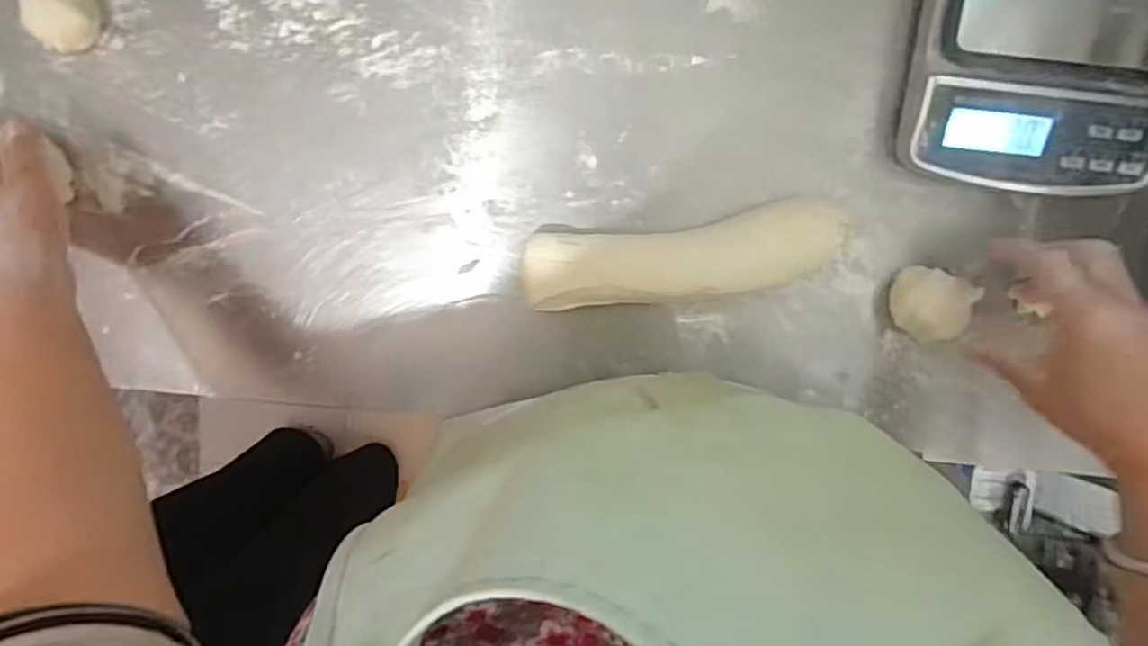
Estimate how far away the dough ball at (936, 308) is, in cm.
45.6
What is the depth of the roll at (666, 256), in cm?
45.8
